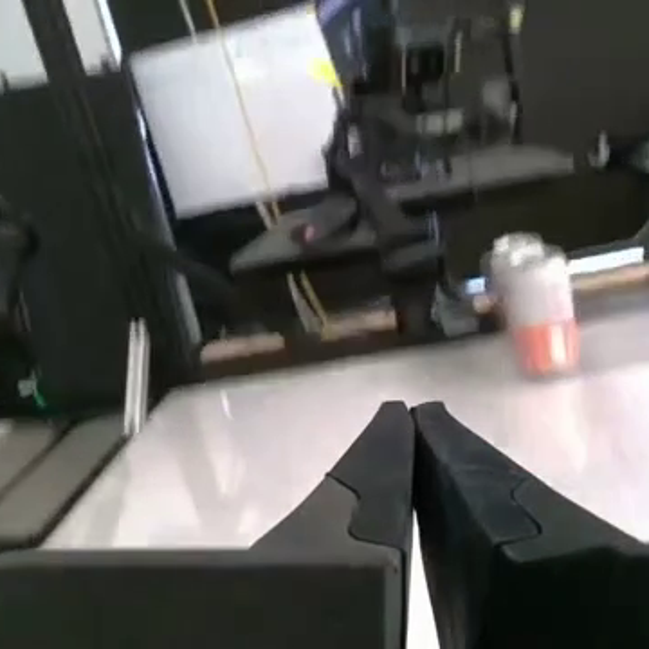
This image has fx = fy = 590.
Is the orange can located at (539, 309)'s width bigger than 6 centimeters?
yes

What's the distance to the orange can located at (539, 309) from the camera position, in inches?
24.0 inches

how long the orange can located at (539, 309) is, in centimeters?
17.3 centimeters

